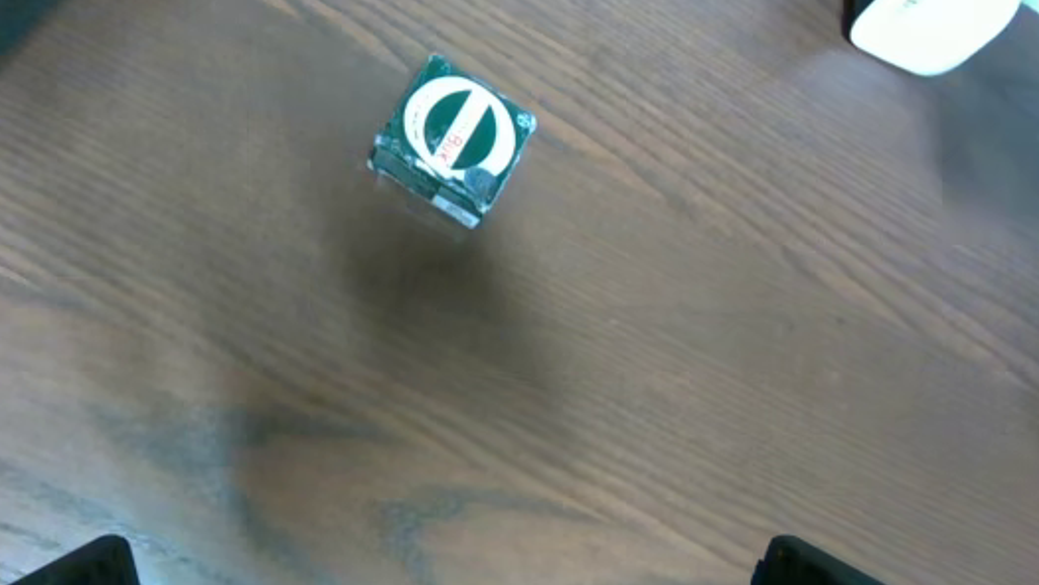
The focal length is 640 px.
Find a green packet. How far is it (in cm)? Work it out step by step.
Pixel: (451, 139)
Endpoints: (397, 106), (510, 175)
Apparent span = sqrt((510 - 397)^2 + (175 - 106)^2) = 132 px
Real span ≈ 6.2 cm
Distance from the camera = focal length * real span / apparent span = 640 * 6.2 / 132 = 30.1 cm
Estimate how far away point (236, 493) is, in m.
0.261
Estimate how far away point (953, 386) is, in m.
0.389
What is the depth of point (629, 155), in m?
0.359
